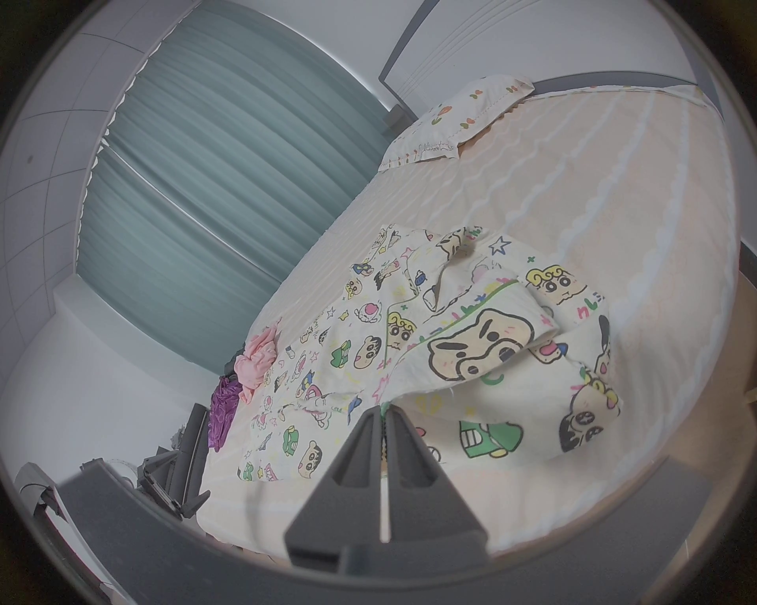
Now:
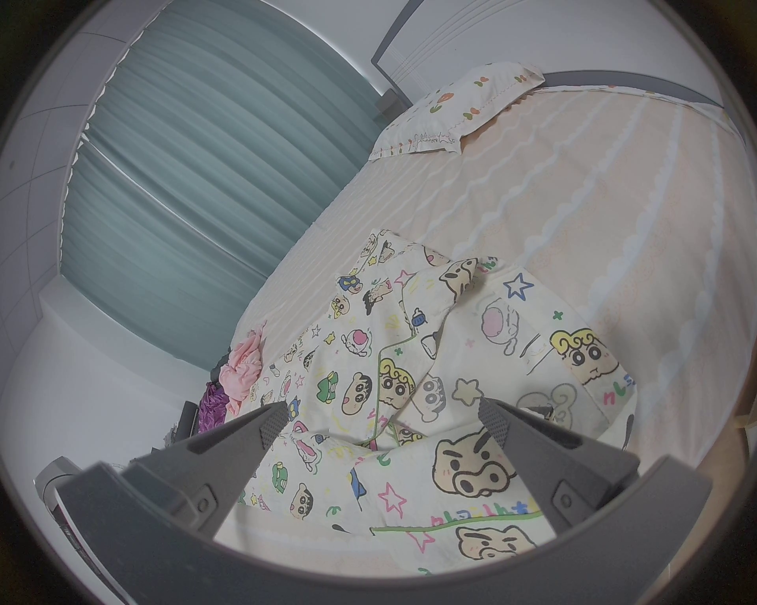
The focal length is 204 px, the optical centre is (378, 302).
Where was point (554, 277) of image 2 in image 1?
[528, 236]
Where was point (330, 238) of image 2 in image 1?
[343, 240]
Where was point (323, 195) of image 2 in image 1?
[335, 206]
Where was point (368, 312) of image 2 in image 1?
[378, 288]
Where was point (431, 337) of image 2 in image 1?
[430, 290]
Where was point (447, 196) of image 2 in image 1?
[446, 193]
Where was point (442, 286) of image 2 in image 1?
[438, 250]
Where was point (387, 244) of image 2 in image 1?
[395, 232]
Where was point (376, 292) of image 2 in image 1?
[385, 271]
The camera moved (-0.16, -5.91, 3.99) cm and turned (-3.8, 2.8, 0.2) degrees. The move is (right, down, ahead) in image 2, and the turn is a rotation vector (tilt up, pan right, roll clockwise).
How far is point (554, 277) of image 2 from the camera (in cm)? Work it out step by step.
Match in image 1: (528, 236)
Lens distortion: too large to triangulate
Estimated depth ≈ 13.7 cm
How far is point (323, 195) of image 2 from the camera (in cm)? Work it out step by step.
Match in image 1: (335, 206)
Lens distortion: too large to triangulate
Estimated depth ≈ 140.6 cm
